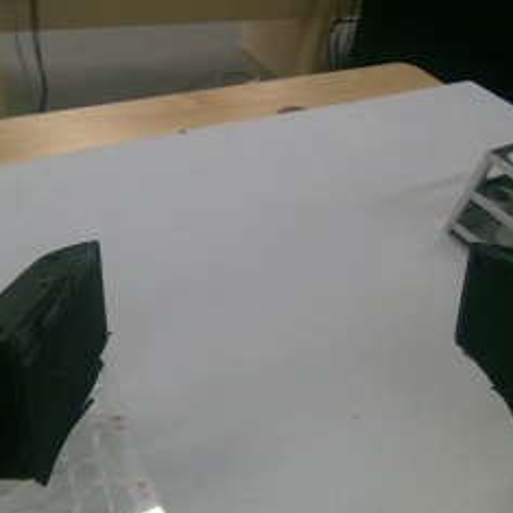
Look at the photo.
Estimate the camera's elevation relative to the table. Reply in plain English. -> It's 22.5 cm up.
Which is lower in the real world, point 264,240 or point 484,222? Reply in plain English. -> It's point 264,240.
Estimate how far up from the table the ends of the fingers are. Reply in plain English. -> The tips are 14.2 cm up.
